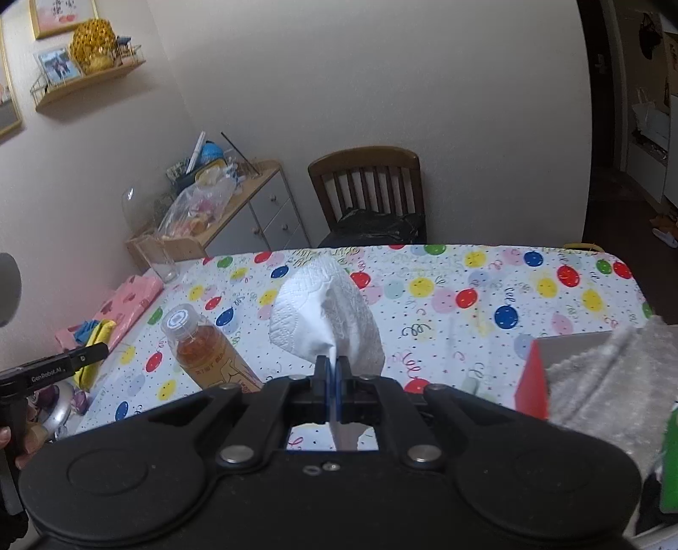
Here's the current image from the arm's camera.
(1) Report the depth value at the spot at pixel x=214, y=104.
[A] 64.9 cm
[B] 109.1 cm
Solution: B
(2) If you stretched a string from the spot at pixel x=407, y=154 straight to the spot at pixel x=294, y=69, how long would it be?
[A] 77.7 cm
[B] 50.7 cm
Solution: B
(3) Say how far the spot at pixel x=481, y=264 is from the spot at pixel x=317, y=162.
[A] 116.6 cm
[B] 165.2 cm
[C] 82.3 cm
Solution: C
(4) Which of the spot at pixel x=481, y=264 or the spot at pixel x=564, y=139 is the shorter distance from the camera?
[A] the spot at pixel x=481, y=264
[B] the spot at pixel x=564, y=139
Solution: A
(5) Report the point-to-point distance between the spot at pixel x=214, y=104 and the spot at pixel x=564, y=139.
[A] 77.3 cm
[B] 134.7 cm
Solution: B
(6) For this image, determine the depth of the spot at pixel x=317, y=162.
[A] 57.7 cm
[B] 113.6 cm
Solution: B
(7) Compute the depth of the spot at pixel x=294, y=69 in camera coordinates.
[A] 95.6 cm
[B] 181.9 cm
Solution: A
